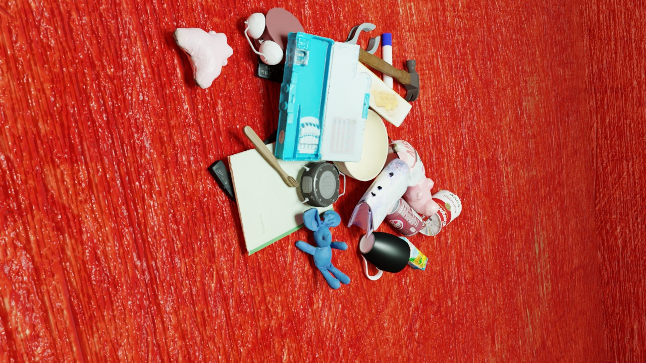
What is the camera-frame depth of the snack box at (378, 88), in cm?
98.3
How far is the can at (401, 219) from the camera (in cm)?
113.6
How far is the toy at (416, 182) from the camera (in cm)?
113.1
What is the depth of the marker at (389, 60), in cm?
113.8
